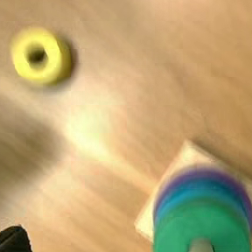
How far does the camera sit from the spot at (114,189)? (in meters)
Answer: Approximately 0.305 meters.
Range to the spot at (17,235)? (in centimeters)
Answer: Approximately 9.5 centimeters.
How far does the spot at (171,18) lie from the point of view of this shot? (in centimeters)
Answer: Approximately 29.1 centimeters.
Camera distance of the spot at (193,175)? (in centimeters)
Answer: Approximately 24.7 centimeters.
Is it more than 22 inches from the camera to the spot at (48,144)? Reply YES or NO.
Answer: NO.
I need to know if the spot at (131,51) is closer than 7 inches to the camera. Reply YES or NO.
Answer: NO.
